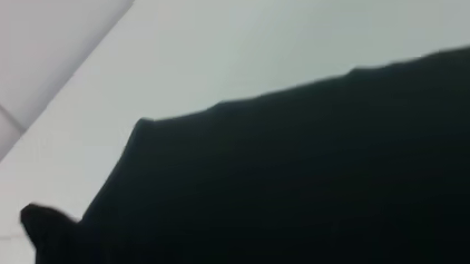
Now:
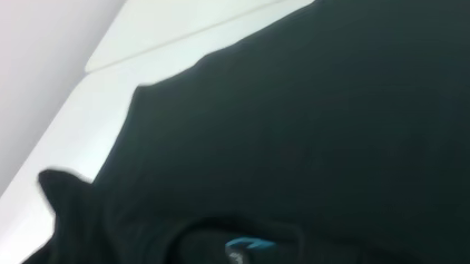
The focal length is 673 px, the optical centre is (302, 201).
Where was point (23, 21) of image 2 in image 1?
out of view
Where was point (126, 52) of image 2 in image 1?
[1, 228]
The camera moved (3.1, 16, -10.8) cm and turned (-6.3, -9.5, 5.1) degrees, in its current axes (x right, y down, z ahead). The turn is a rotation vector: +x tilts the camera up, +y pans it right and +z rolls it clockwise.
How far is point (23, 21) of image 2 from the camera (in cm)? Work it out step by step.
Match in image 1: out of view, so can't triangulate
Depth: about 93.4 cm
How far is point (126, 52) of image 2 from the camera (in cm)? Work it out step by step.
Match in image 1: (1, 228)
Lens distortion: small
With the camera's turn undone = (1, 228) rotated by (6.3, 9.5, -5.1) degrees = (127, 175)
Disparity in y = 175 - 52 = 123 px
Pixels from centre = 175 - 201 = -26 px
Depth = (focal length * move down - pixels from centre * move ahead) / disparity = (673 * 16 - (-26) * (-10.8)) / 123 = (10768 - 280.8) / 123 = 10487.2 / 123 = 85.3 cm
